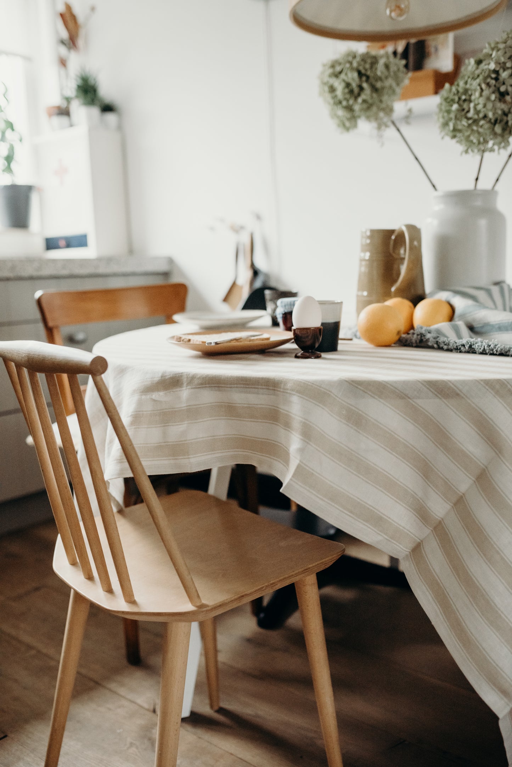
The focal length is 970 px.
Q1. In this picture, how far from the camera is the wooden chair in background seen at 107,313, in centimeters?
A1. 241.2 centimeters

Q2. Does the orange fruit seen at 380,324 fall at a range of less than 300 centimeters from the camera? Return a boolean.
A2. true

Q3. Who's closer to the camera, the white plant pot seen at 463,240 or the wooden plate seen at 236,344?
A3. the wooden plate

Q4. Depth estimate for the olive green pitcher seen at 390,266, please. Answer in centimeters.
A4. 200.6 centimeters

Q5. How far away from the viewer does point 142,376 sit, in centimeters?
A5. 166.9 centimeters

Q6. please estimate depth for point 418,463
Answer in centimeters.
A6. 153.0 centimeters

